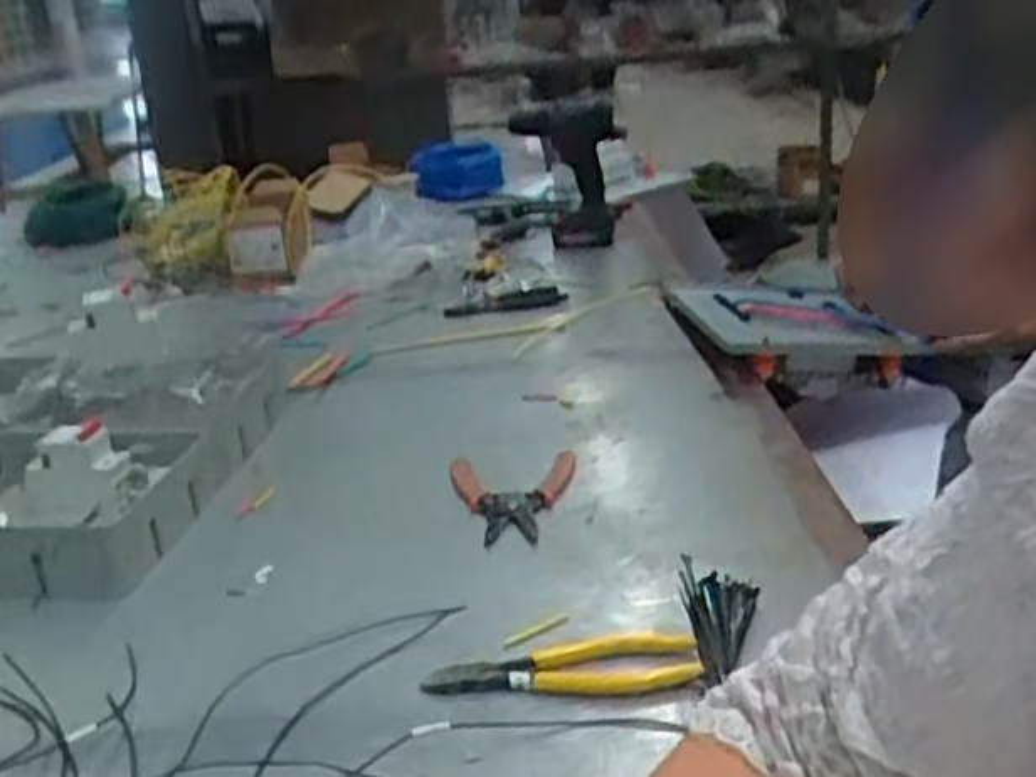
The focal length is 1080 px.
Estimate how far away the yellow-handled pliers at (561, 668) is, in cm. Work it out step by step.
Opposite edges: (421, 680), (697, 657)
Real size across the line of sight ≈ 17.2 cm
Apparent size = √((697 - 421)² + (680 - 657)²) = 277 px
Depth = focal length × real size / apparent size = 1080 × 17.2 / 277 = 67.1 cm
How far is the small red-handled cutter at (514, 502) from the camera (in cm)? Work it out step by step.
Opposite edges: (449, 470), (576, 470)
Real size across the line of sight ≈ 10.5 cm
Apparent size = 576 - 449 = 127 px
Depth = focal length × real size / apparent size = 1080 × 10.5 / 127 = 89.3 cm
